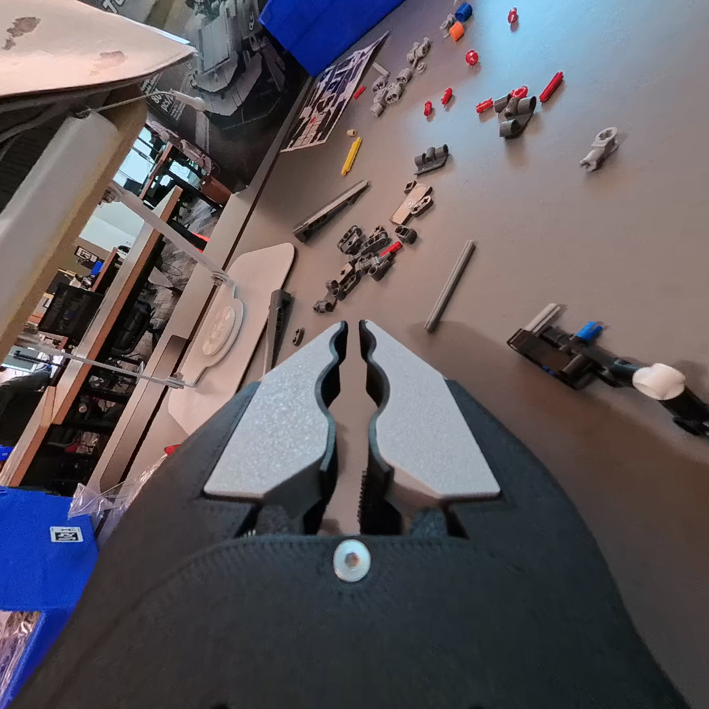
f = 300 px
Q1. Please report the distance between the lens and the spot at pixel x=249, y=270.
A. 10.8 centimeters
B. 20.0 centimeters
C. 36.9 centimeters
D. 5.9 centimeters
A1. C

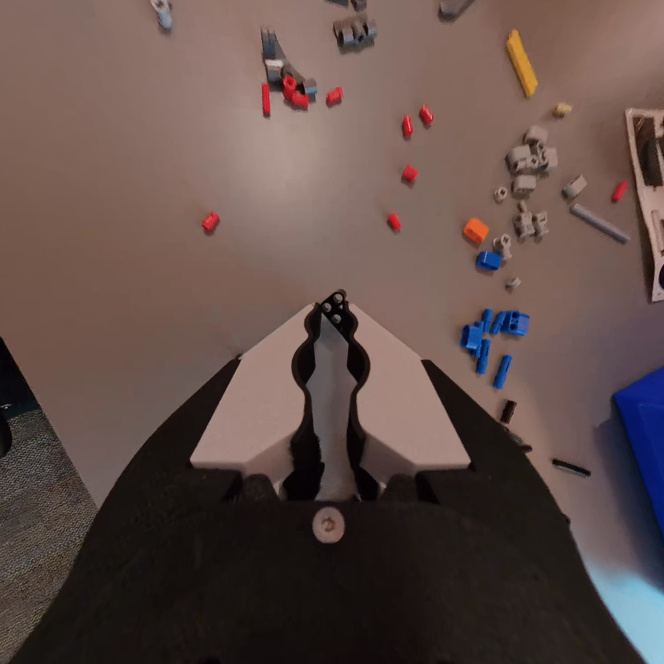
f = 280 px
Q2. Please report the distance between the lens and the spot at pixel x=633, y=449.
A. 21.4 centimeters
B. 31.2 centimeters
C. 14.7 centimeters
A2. A

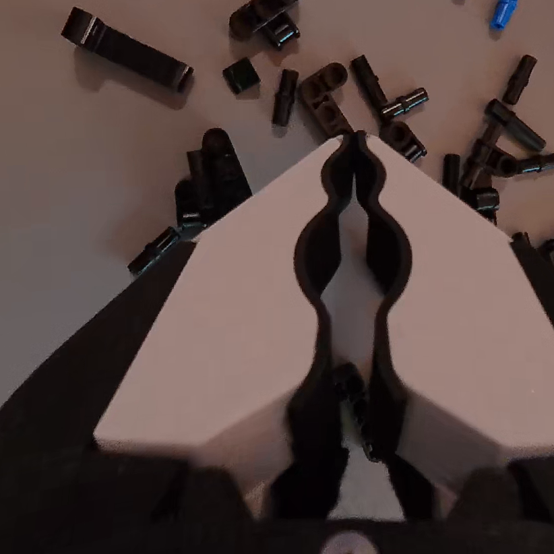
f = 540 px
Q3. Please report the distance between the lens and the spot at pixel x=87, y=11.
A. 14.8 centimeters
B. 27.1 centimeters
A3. A

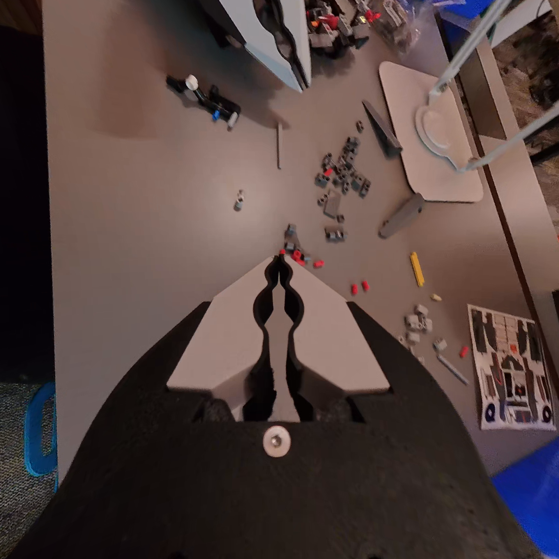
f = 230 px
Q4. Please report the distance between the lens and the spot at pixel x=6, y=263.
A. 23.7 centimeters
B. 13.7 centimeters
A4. A

